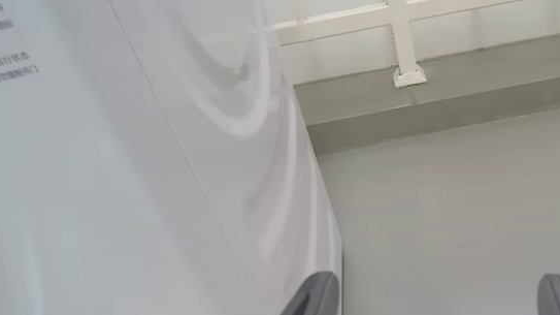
The range from the camera to the spot at pixel 54,37 is 24 cm.
The range from the camera to the spot at pixel 467,121 is 96 cm.
The range from the camera to the spot at pixel 413,235 is 75 cm.
